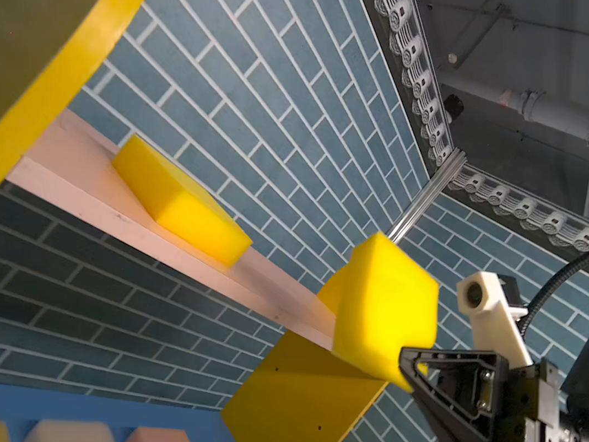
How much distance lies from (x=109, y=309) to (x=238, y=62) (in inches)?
17.32

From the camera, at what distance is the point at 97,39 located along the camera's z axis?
182 mm

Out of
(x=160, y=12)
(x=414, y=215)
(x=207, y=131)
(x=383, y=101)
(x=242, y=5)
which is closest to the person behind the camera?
(x=160, y=12)

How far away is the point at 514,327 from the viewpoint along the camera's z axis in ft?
0.827

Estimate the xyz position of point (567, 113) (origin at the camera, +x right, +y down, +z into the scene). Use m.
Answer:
(1.673, -0.620, 2.110)

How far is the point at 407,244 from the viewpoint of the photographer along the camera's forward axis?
103.3cm

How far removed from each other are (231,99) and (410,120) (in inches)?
17.93

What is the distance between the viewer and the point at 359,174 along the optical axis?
89.2cm

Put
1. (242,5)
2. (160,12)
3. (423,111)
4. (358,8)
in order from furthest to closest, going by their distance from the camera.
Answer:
(423,111) → (358,8) → (242,5) → (160,12)

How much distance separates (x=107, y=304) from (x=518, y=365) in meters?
0.652

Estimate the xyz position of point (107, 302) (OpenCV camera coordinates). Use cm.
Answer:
(-30.7, 13.3, 68.5)

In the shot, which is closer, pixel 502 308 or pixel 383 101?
pixel 502 308

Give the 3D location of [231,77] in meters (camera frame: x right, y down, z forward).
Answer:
(-0.090, -0.204, 0.643)

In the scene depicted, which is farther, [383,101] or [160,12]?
[383,101]

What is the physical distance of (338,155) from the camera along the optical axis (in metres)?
0.830

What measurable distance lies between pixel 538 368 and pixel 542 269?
0.707 m

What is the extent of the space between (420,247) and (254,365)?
0.537 metres

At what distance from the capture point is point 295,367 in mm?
619

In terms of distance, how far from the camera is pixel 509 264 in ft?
2.733

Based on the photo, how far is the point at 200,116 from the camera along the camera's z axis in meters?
0.643

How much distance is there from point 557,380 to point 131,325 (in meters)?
0.703

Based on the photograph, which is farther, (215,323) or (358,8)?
(215,323)

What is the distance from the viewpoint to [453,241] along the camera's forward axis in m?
0.954
